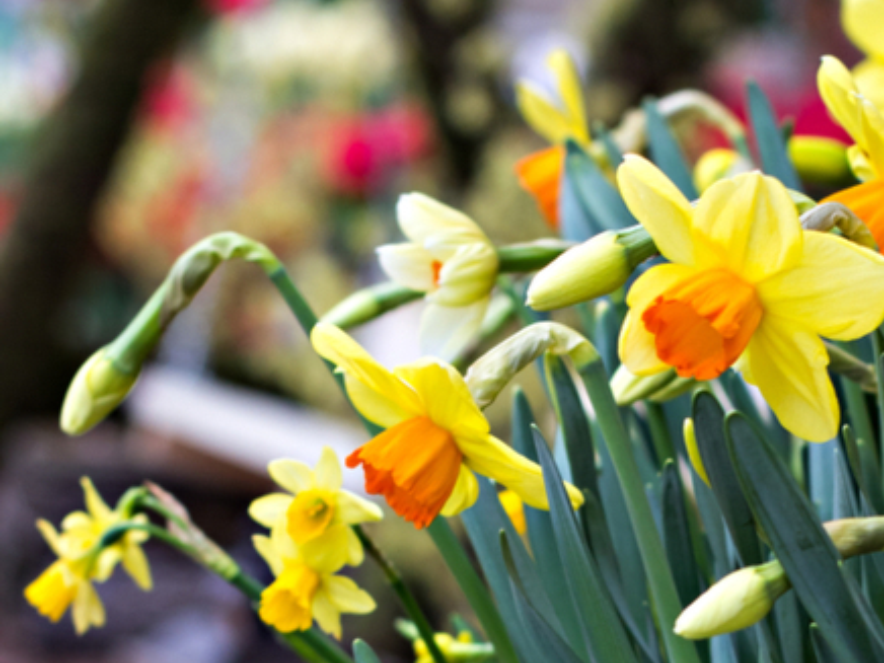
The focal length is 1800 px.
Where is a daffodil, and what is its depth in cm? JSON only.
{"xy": [747, 292], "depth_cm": 50.3}
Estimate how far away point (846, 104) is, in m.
0.52
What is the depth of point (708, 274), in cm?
50.0
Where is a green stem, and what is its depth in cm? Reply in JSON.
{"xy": [657, 580], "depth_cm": 56.2}
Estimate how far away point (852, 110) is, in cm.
51.6
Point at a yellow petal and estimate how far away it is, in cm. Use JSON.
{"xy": [830, 290], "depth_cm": 49.4}
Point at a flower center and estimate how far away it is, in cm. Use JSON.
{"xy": [704, 323], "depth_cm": 50.1}
